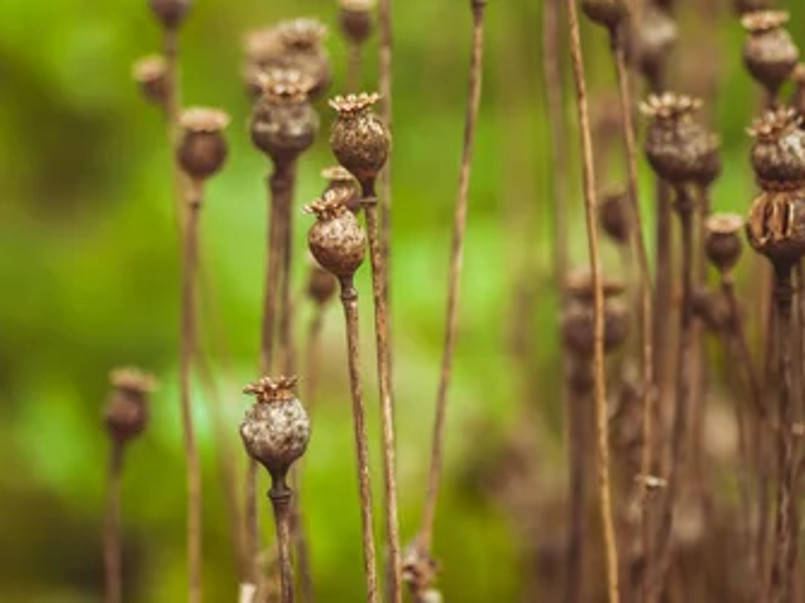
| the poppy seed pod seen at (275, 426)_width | 1.6 cm. |
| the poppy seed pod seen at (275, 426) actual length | 2.5 cm. |
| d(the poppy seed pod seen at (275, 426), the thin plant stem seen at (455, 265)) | 10.4 cm. |
